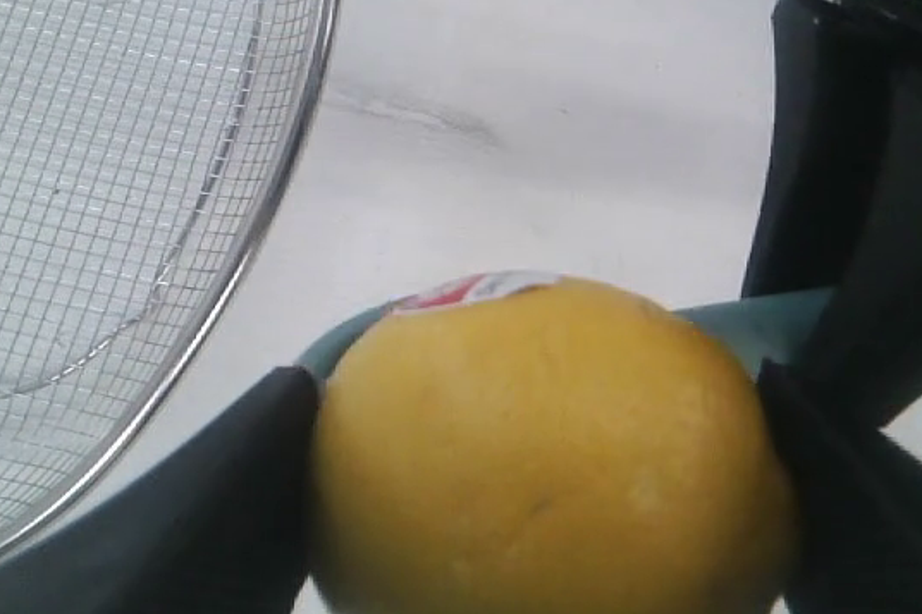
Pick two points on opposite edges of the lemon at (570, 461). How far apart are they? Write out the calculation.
Real span ≈ 5.5 cm
Endpoints: (313, 461), (776, 461)
Apparent span = 776 - 313 = 463 px
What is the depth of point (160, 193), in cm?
29.4
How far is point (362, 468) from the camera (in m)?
0.094
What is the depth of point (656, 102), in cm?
30.2
